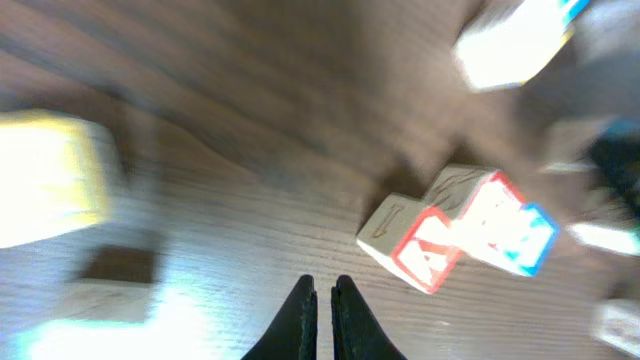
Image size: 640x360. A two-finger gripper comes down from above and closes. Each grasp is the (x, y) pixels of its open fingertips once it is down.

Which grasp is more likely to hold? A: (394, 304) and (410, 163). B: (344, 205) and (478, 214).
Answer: A

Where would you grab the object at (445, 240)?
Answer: [[366, 272], [482, 166]]

